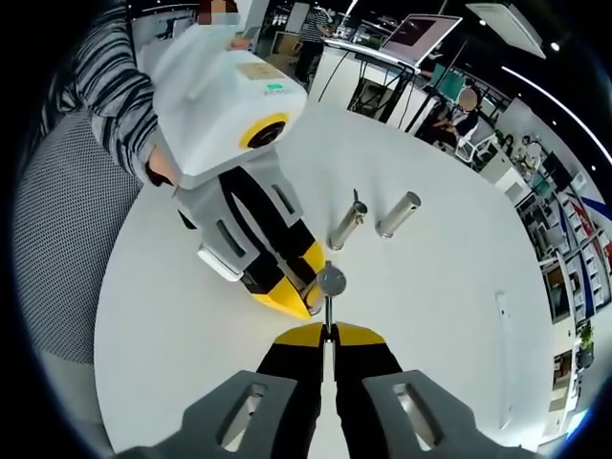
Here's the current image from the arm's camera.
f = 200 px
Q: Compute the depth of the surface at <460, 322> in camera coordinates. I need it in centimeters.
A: I'd say 20.6 centimeters.
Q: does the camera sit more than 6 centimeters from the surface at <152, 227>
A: Yes.
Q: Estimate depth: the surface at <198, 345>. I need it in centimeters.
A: That's 12.5 centimeters.
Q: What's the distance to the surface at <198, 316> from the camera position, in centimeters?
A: Looks like 13.8 centimeters.
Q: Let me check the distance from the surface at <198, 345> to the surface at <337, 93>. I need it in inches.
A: 80.1 inches or so.
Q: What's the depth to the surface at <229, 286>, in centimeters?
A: 16.1 centimeters.
